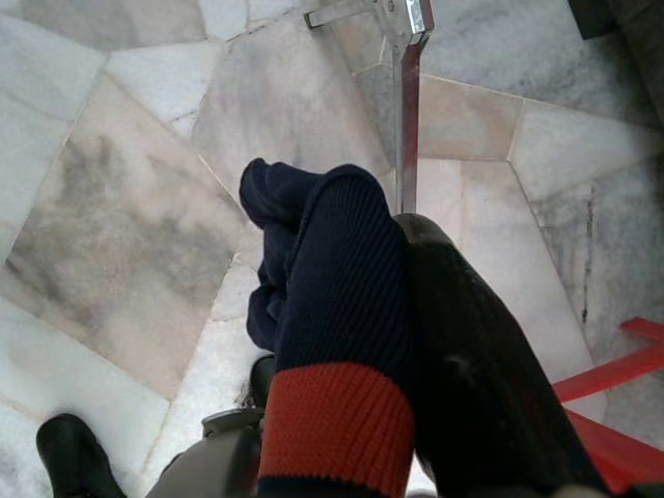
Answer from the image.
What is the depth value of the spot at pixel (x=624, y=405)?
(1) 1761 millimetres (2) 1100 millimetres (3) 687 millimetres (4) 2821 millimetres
3
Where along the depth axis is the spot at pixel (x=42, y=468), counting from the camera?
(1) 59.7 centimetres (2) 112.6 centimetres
1
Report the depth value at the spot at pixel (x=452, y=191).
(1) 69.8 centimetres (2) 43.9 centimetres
1
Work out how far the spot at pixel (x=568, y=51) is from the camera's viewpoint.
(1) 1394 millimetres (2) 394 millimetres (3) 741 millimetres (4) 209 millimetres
3
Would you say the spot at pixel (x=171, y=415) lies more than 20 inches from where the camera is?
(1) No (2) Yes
2
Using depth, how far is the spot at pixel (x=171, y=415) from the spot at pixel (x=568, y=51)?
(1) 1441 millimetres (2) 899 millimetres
2
